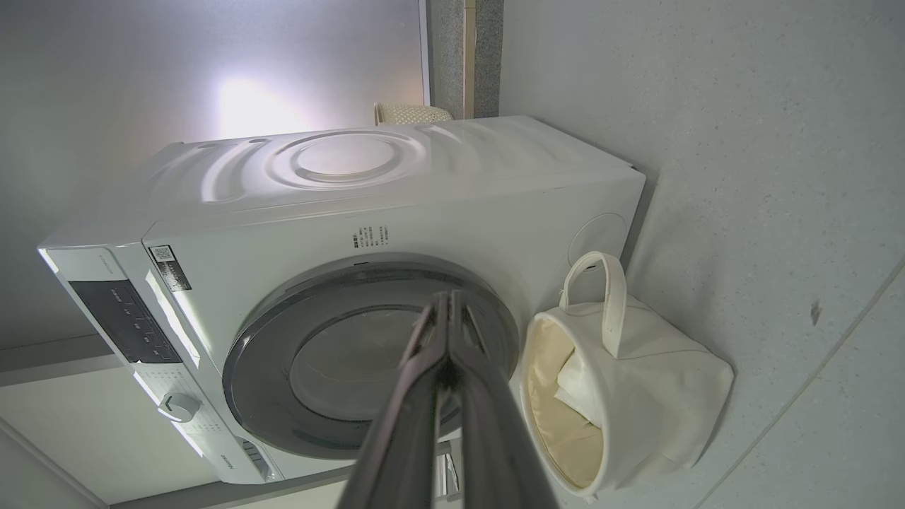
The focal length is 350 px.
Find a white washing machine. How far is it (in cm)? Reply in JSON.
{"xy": [252, 266], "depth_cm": 45.0}
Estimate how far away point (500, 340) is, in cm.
58.2
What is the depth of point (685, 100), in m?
0.503
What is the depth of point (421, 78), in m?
1.283
